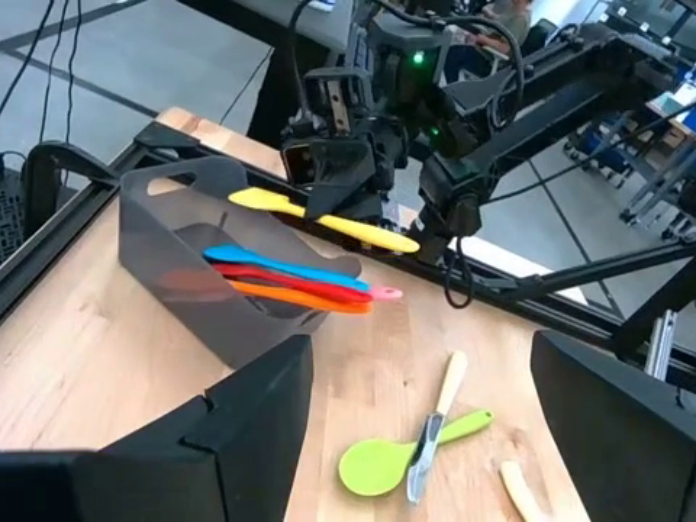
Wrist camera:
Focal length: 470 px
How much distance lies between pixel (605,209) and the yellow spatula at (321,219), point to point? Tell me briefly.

Straight line: 192.3 inches.

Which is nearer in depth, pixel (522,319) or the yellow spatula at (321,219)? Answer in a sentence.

The closer one is the yellow spatula at (321,219).

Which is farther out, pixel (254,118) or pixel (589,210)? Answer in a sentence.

It would be pixel (589,210).

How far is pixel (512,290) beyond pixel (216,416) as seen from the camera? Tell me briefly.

Close to 23.0 inches.

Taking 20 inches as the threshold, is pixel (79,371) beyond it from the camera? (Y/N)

N.

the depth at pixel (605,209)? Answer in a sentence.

I'd say 177.1 inches.

